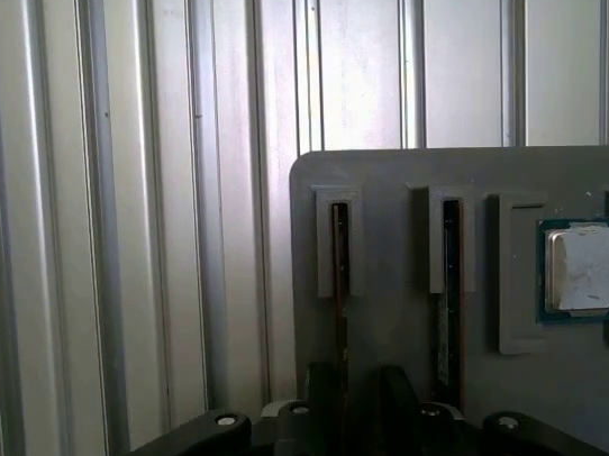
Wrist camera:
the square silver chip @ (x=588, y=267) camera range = 15.0 cm
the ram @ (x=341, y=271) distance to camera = 14.2 cm
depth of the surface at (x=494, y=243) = 15.7 cm
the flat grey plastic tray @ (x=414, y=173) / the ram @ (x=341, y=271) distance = 4.7 cm
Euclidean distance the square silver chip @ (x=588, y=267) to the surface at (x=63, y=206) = 19.2 cm
